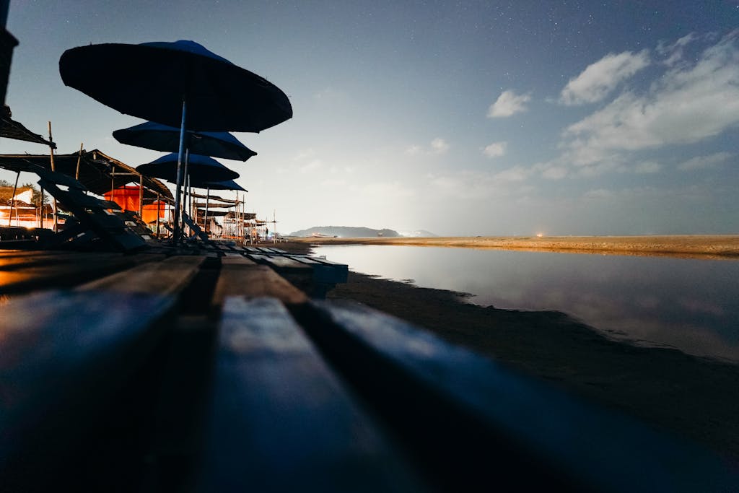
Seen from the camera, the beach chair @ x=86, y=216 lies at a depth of 8.5 feet.
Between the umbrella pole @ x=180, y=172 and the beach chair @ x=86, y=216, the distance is 4.8 feet.
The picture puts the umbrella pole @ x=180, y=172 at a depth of 12.8 feet.
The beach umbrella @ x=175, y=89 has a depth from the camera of 12.5 feet.
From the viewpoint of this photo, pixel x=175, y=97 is 12.9 feet away.
